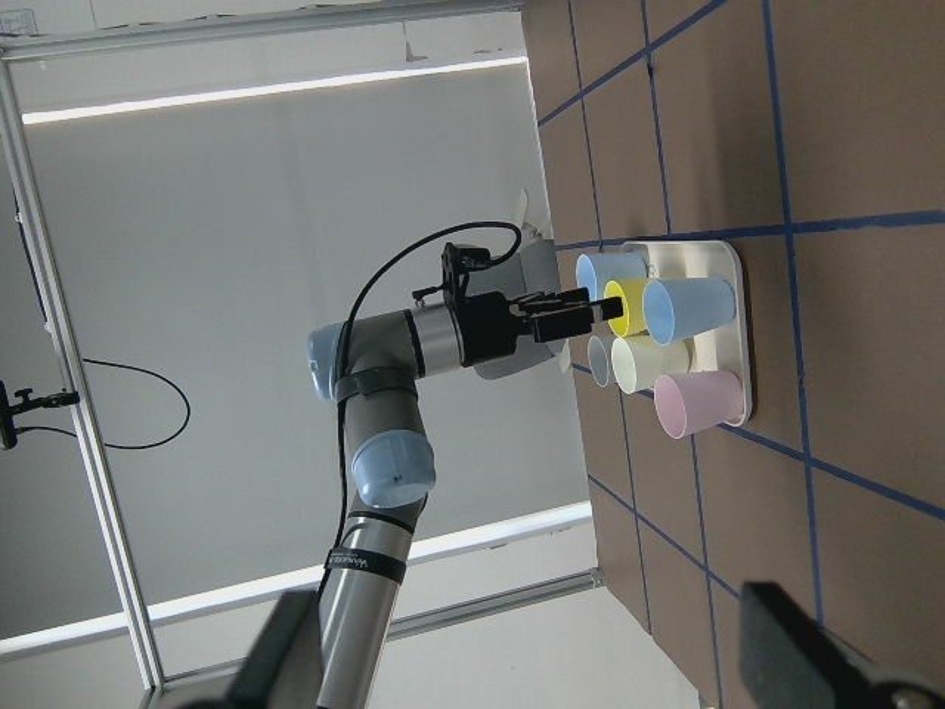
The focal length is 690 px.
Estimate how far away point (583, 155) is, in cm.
114.0
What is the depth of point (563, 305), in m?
0.73
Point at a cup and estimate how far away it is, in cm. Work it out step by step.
Pixel: (697, 402)
Opposite edges: (656, 407), (743, 401)
Size in the image = √((743 - 656)² + (407 - 401)²) = 87 px
Physical size ≈ 9.9 cm
Depth = focal length × physical size / size in the image = 690 × 9.9 / 87 = 78.5 cm
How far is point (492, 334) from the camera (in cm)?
68.9
